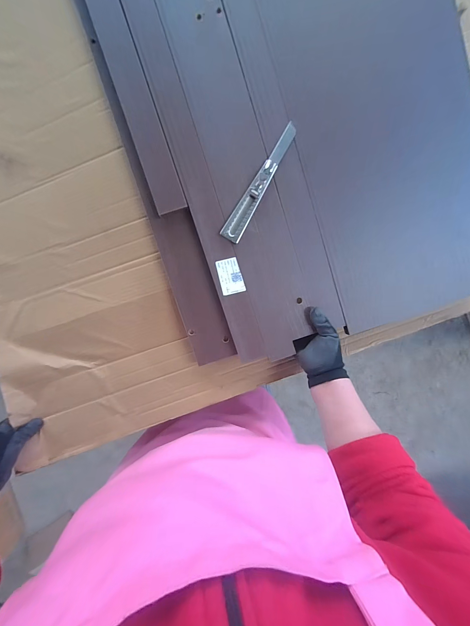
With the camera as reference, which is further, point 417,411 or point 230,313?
point 417,411

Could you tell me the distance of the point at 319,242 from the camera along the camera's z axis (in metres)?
0.45

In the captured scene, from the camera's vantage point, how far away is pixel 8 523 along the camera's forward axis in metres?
1.08

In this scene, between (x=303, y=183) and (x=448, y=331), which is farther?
(x=448, y=331)

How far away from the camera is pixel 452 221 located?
45.9cm

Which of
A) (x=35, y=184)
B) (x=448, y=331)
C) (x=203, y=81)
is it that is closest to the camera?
(x=203, y=81)

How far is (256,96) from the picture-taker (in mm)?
421

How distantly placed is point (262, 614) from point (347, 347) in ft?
1.48

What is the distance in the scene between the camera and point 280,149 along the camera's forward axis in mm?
426

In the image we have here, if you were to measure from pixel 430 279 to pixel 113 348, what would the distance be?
2.000 ft

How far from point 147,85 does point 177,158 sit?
0.392 ft

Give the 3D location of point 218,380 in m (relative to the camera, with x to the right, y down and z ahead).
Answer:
(-0.031, 0.127, 0.493)

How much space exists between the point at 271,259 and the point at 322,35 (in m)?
0.38

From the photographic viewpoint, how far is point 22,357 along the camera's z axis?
0.46 m

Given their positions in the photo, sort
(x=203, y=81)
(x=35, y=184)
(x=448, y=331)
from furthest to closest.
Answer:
(x=448, y=331) > (x=35, y=184) > (x=203, y=81)

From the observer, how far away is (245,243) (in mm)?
438

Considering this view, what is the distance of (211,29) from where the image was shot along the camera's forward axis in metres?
0.41

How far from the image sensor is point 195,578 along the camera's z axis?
12.9 cm

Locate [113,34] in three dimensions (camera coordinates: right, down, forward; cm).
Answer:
(-18.9, -43.5, 40.5)

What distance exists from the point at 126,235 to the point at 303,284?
1.073ft

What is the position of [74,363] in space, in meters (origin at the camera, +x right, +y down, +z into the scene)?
(-0.298, 0.094, 0.482)

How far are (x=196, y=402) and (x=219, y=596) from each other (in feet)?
1.21

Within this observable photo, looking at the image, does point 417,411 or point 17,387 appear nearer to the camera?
point 17,387
